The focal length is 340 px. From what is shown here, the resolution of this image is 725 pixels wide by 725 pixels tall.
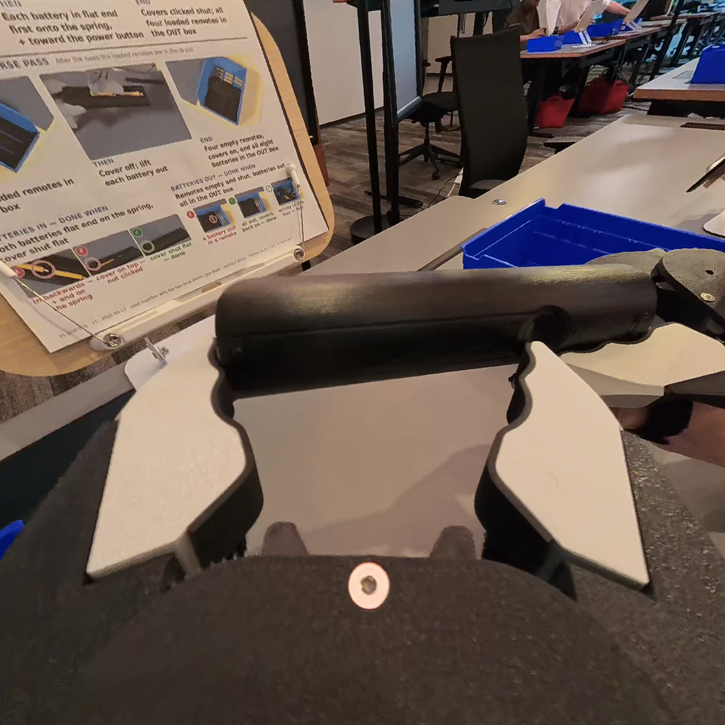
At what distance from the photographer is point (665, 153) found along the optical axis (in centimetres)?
99.7

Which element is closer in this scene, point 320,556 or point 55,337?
point 320,556

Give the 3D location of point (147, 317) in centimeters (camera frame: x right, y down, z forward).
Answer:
(-18.8, -4.0, 29.6)

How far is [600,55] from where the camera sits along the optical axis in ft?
11.097

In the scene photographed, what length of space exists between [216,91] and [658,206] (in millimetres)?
943

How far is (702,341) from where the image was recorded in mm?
144

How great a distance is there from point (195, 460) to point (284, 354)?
0.139ft

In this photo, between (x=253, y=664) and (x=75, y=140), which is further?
(x=75, y=140)

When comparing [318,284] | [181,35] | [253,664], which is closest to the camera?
[253,664]

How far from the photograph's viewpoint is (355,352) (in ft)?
0.370

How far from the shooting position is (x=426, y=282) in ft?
0.388

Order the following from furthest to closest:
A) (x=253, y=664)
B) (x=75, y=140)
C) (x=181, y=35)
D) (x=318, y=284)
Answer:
(x=181, y=35) → (x=75, y=140) → (x=318, y=284) → (x=253, y=664)

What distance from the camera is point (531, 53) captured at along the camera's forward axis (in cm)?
305.6

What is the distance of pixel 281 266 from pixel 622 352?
1.011ft

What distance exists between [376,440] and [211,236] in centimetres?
26.3

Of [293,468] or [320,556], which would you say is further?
[293,468]

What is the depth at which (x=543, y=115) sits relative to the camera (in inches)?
142.02

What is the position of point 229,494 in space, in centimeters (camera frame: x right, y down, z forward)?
(-2.6, 2.6, 6.7)

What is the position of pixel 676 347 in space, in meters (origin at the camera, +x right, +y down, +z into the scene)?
(0.137, -0.007, 0.143)

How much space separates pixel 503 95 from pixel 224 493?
1.635m

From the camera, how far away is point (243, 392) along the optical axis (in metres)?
0.114

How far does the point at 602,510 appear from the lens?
0.064m

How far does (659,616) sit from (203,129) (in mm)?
405
